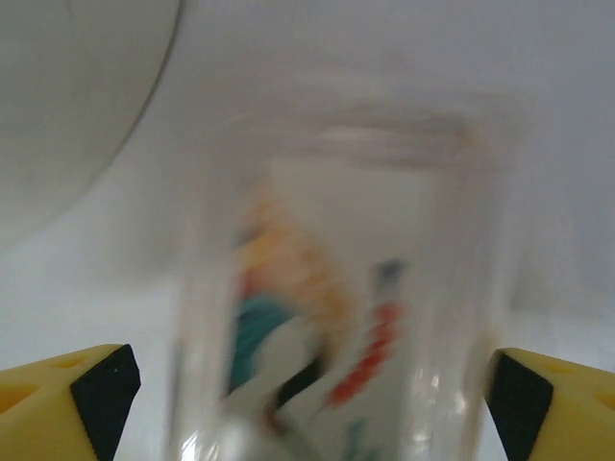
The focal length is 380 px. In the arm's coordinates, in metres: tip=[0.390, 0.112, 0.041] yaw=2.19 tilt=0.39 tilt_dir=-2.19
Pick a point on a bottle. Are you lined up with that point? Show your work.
Bottle: at (346, 317)
Spot straight below the gripper: (320, 335)
Offset right in the picture ≈ 0.008 m
Offset up in the picture ≈ 0.006 m
Picture right, in the arm's axes = (cos(yaw), sin(yaw)) = (cos(2.19), sin(2.19)) = (-0.580, 0.814)
Picture up, in the arm's axes = (-sin(yaw), cos(yaw)) = (-0.814, -0.580)
Move = offset right * picture right + offset up * picture up = 0.008 * (-0.580, 0.814) + 0.006 * (-0.814, -0.580) = (-0.010, 0.003) m
New position = tip + move = (0.390, 0.112) + (-0.010, 0.003) = (0.380, 0.115) m
Length of the move = sqrt((-0.010)^2 + 0.003^2) = 0.010 m
Lined up (within 0.02 m)? 0.010 < 0.02, so yes
